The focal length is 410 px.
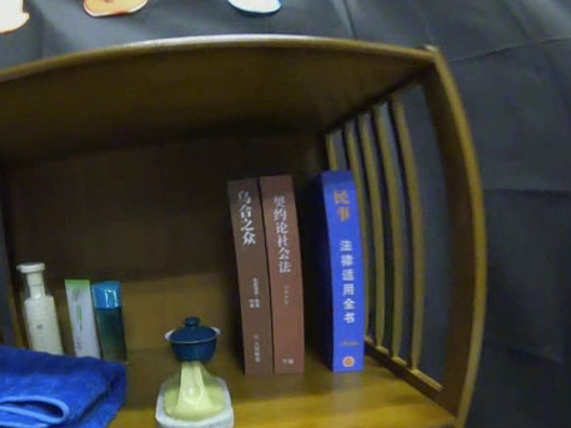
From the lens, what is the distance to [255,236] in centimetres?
47.6

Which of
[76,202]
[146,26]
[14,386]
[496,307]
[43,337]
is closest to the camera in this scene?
[14,386]

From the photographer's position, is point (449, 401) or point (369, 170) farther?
point (369, 170)

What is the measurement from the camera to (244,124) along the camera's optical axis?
0.565 meters

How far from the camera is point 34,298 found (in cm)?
46.1

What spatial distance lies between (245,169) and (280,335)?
31.3 centimetres

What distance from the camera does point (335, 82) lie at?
1.341ft

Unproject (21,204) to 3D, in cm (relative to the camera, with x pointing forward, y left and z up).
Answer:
(57.5, 42.2, 4.0)

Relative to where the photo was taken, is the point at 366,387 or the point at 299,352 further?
the point at 299,352

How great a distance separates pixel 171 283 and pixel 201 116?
1.001 ft

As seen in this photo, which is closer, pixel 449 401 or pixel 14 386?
pixel 14 386

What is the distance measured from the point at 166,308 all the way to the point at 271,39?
1.616 feet

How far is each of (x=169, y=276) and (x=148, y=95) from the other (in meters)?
0.351

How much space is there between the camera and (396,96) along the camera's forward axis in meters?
0.434

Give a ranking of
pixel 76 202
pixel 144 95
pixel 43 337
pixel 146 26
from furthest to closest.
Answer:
1. pixel 146 26
2. pixel 76 202
3. pixel 43 337
4. pixel 144 95

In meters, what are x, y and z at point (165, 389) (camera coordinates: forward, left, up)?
(0.379, 0.121, -0.212)

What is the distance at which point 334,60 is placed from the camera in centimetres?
34.4

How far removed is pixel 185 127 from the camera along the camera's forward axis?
0.547 m

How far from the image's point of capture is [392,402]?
0.373 m

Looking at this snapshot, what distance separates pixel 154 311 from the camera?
0.608 m

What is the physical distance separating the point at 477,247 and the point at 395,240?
16.3cm

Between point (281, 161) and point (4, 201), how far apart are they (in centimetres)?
45.7

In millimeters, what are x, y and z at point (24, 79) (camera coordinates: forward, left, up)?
(268, 191, 141)
